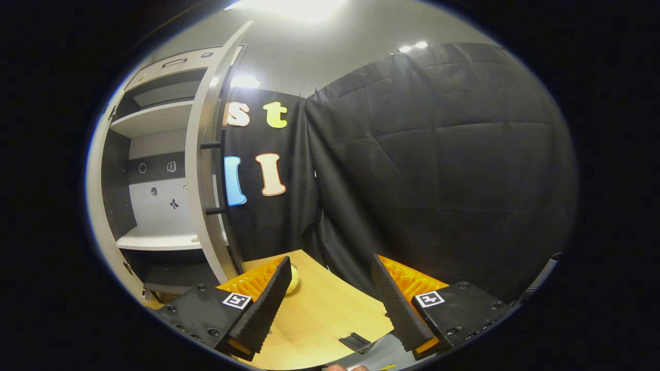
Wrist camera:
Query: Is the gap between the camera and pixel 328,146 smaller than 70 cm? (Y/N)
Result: N
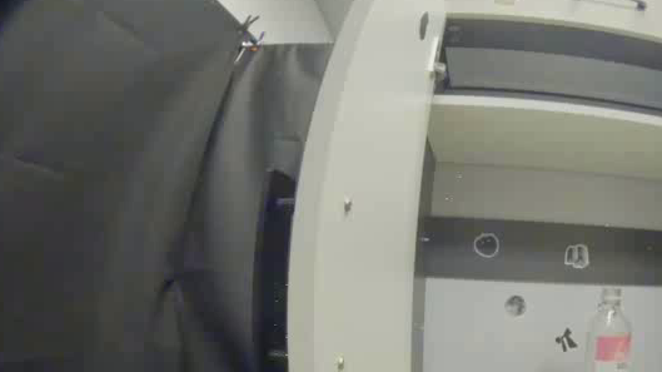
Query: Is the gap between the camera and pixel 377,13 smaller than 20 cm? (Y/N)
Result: N
